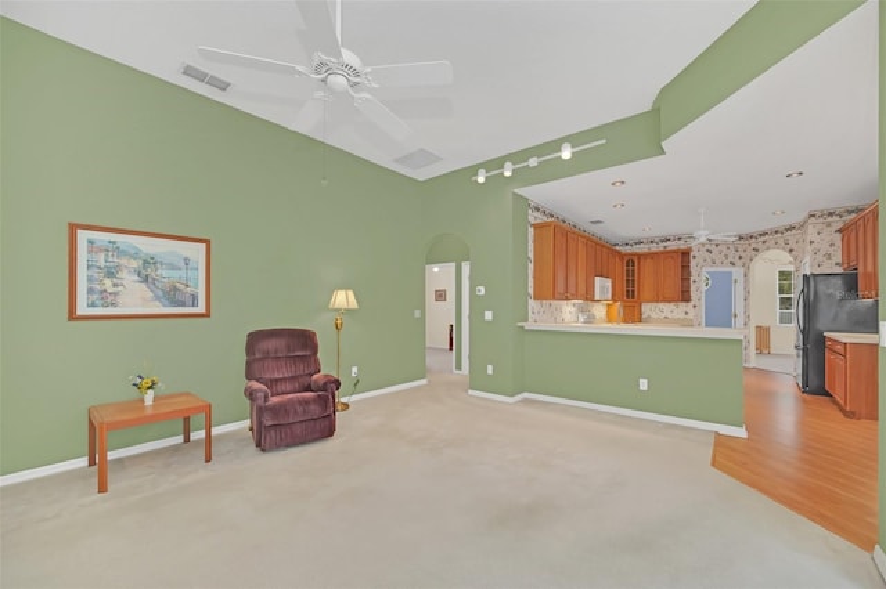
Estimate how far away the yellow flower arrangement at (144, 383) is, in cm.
305.7
